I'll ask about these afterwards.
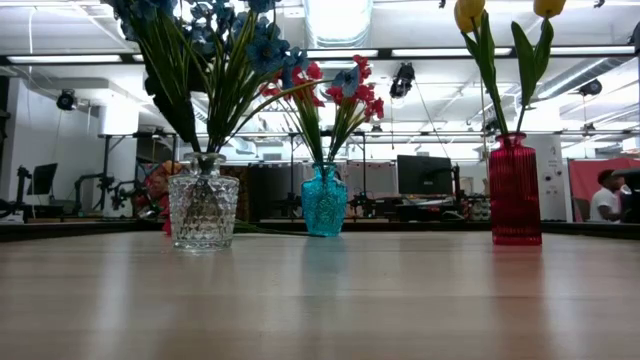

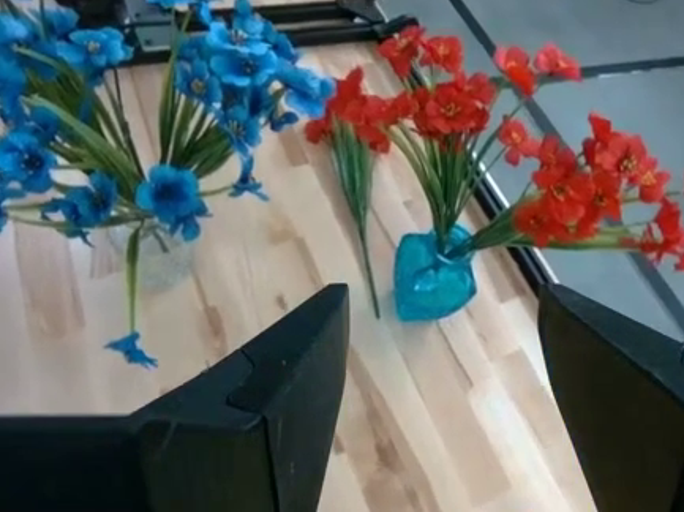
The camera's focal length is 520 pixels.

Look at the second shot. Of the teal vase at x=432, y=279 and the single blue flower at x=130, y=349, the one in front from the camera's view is the single blue flower.
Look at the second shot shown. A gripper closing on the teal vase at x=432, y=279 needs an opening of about 3.1 in.
